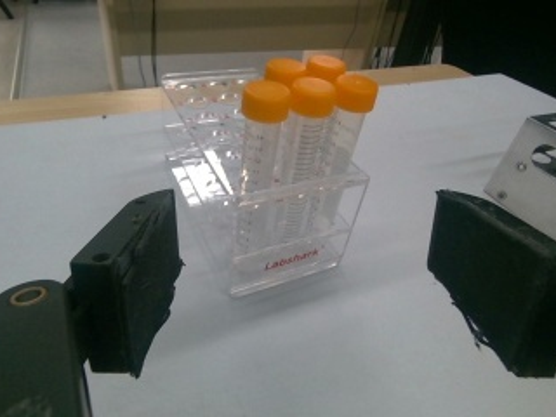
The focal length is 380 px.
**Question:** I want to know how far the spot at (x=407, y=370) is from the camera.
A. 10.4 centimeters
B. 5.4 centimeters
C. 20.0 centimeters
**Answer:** C

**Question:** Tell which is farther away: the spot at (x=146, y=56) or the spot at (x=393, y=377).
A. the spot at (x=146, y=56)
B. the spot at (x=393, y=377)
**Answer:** A

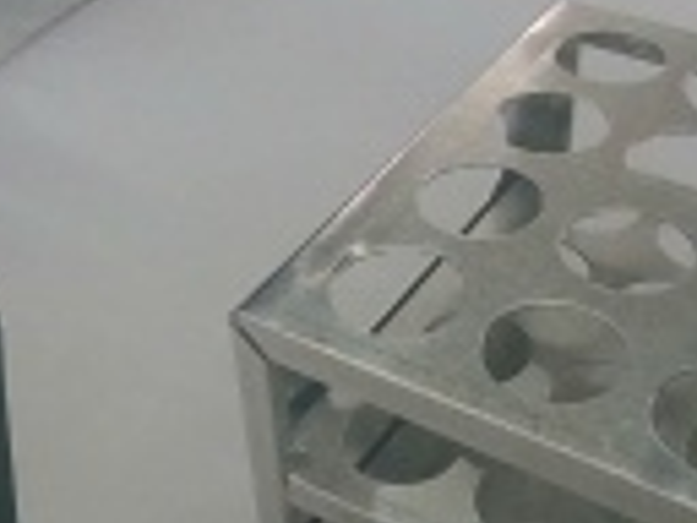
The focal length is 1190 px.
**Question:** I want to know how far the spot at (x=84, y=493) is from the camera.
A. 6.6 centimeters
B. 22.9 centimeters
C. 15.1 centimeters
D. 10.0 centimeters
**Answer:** B

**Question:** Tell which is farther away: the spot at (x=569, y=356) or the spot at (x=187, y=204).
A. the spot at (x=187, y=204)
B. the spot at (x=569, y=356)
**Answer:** A

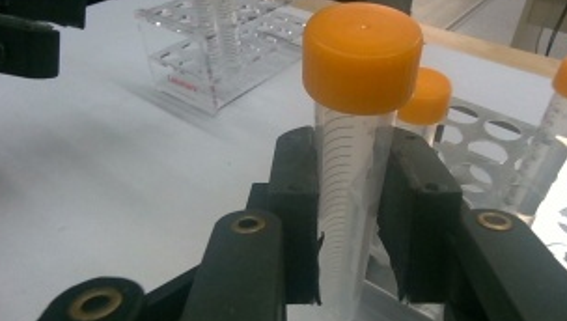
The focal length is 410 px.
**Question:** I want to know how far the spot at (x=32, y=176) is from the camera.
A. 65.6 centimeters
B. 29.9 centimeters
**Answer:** B

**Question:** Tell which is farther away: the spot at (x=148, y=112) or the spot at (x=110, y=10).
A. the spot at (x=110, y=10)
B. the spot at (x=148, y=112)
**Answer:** A

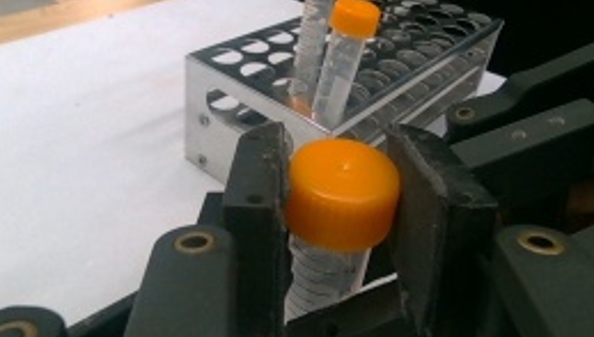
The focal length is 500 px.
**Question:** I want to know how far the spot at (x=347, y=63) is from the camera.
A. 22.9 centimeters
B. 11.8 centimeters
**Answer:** A

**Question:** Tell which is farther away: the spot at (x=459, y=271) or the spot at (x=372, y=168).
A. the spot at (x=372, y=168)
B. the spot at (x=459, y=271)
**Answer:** A

